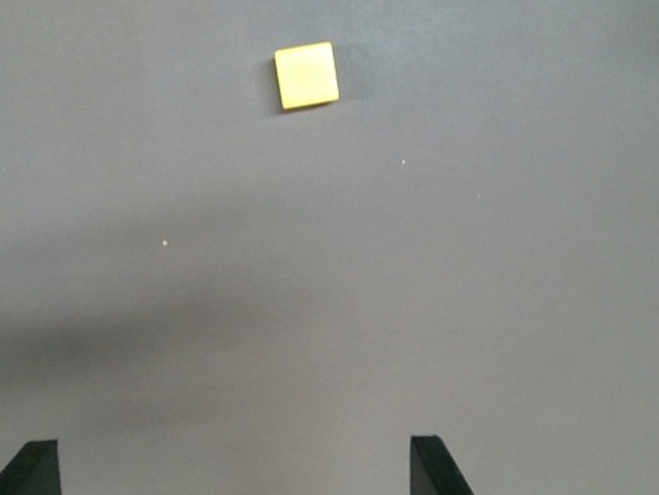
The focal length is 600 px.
How far does the spot at pixel <624, 97> lie from the point of view of this shot? No need to be exact.
=> Roughly 585 mm.
How far does the spot at pixel <199, 256> lie from the point of view of this shot? No need to be exact.
=> Roughly 583 mm.
How far does the spot at pixel <157, 105> lie from the point of view of this shot? No need to be exact.
=> Roughly 547 mm.
How far does the spot at pixel <384, 228> lie from the point of view of this shot? No need to be exact.
=> Roughly 594 mm.
How far does the spot at pixel <236, 347> lie from the point of view of this shot? No need to be exact.
=> Roughly 608 mm.
How far does the spot at pixel <482, 188> lie from the point of view of this shot? No need to be exact.
=> Roughly 593 mm.
The spot at pixel <304, 412> — depth? No need to be exact.
=> Roughly 631 mm.
